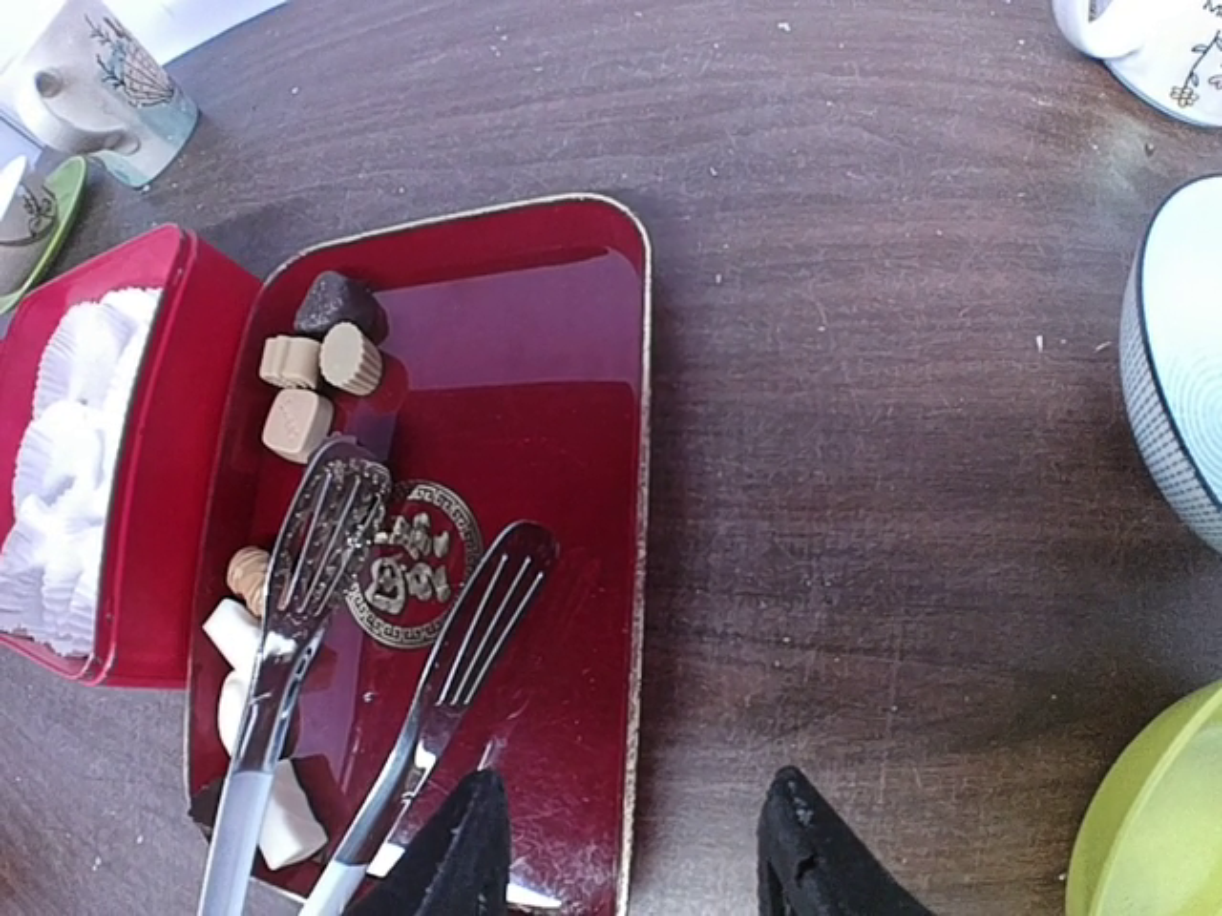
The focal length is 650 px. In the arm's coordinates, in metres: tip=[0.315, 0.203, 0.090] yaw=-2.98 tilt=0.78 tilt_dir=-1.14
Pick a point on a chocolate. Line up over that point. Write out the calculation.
Chocolate: pixel (352, 359)
Where the gripper would land: (705, 742)
Error right in the picture ≈ -0.111 m
Error up in the picture ≈ 0.121 m
Picture right, in the arm's axes = (cos(yaw), sin(yaw)) = (cos(-2.98), sin(-2.98)) = (-0.987, -0.161)
Picture up, in the arm's axes = (-sin(yaw), cos(yaw)) = (0.161, -0.987)
Move = error right × picture right + error up × picture up = -0.111 × (-0.987, -0.161) + 0.121 × (0.161, -0.987) = (0.129, -0.102) m
Target = tip + move = (0.315, 0.203) + (0.129, -0.102) = (0.444, 0.101) m
Length of the move = √(0.129² + (-0.102)²) = 0.164 m
Already lined up (within 0.02 m)? 0.164 ≥ 0.02, so no
